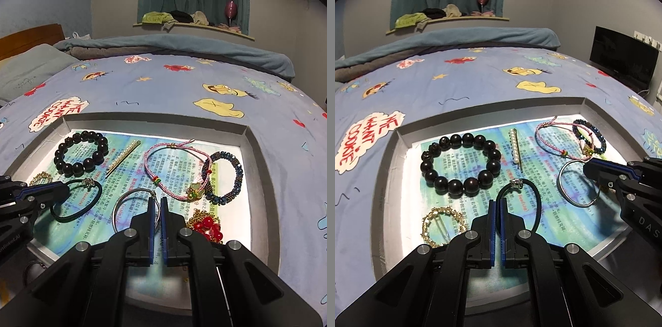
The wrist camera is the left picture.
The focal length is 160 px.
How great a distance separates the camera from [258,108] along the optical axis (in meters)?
0.29

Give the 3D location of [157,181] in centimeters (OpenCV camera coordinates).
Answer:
(-0.6, 1.8, 15.2)

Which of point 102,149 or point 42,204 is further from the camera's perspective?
point 102,149

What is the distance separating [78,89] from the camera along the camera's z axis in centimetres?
39.8

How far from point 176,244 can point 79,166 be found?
145 millimetres

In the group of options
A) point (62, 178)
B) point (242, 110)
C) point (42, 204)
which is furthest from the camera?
point (242, 110)

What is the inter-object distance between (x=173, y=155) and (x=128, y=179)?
60 millimetres

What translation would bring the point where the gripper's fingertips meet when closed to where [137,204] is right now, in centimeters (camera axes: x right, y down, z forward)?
(-2.0, 0.1, 1.2)

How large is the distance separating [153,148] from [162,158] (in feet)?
0.07

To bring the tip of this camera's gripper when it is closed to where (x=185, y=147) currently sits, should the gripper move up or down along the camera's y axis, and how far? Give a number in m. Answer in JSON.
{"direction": "up", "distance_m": 0.058}

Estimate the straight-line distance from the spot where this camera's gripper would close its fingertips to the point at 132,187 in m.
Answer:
0.04

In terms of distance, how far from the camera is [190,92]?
1.096 ft

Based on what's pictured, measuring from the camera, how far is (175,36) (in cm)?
75.8

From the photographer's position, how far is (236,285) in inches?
1.59

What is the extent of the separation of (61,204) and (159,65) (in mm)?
647

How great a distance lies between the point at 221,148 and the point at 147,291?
0.574 ft

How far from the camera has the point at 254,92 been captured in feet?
1.25

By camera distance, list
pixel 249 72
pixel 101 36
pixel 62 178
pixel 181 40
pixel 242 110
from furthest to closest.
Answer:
pixel 101 36
pixel 181 40
pixel 249 72
pixel 242 110
pixel 62 178

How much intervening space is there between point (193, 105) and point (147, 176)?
18.6cm

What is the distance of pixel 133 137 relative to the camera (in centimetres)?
21.1

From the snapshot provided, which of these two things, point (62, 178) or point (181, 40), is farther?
point (181, 40)

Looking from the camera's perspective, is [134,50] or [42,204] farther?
[134,50]

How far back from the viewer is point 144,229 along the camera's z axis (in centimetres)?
8.1

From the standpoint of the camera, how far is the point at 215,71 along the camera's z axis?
525mm

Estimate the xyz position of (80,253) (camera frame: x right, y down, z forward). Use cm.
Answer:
(-3.6, 4.0, 5.3)

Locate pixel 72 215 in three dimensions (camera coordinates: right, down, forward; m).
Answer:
(-0.089, 0.051, 0.127)

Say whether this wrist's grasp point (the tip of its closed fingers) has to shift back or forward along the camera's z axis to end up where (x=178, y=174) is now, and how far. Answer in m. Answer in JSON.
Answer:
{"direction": "forward", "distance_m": 0.036}
